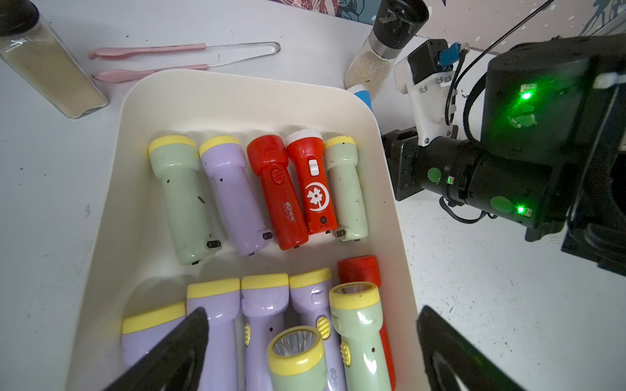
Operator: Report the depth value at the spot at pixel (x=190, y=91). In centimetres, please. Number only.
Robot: 23.2
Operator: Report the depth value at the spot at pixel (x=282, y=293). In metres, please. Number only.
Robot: 0.201
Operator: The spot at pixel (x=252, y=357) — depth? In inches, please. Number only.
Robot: 7.2
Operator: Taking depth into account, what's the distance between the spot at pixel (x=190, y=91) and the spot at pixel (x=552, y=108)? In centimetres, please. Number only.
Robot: 29.8
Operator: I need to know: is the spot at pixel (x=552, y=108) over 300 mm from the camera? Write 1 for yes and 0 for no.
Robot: 0
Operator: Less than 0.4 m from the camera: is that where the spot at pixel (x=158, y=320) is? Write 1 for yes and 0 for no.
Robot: 1
